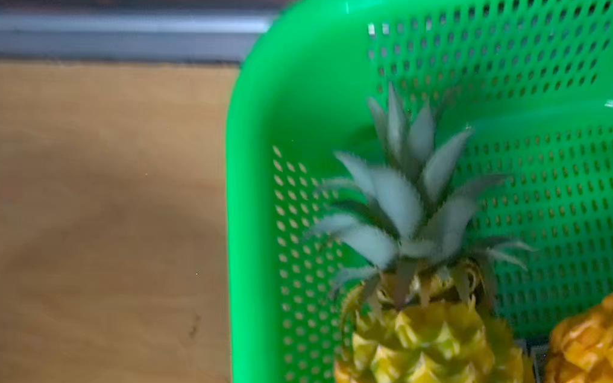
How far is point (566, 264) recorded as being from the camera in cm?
21.0

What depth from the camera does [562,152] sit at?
23.0 cm

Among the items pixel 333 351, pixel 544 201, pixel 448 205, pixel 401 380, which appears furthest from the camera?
pixel 544 201

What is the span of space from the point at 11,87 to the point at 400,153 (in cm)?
35.8

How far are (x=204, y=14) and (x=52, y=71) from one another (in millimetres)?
134

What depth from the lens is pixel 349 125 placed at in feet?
0.765

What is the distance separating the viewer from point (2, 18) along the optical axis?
43.5 cm

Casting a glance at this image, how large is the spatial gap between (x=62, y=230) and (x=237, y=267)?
22.2 cm

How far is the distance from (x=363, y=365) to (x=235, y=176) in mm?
96

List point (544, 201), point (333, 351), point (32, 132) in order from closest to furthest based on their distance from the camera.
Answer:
1. point (333, 351)
2. point (544, 201)
3. point (32, 132)

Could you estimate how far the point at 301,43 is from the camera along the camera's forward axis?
0.200m

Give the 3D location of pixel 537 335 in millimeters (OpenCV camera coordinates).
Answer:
(133, 77, 205)

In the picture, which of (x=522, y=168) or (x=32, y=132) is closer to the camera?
(x=522, y=168)

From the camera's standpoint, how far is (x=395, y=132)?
192 millimetres

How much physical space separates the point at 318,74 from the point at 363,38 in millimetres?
26

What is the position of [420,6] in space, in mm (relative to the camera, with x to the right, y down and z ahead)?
(54, -79, 190)

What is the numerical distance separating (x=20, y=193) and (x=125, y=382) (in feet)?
0.551

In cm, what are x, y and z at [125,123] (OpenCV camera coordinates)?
(-13.1, -4.5, 35.7)

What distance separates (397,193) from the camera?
6.93 inches

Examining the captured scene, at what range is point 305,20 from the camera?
0.201 m

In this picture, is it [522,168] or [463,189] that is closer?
[463,189]

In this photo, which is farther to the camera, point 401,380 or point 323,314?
point 323,314

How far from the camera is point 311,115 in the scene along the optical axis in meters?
0.218
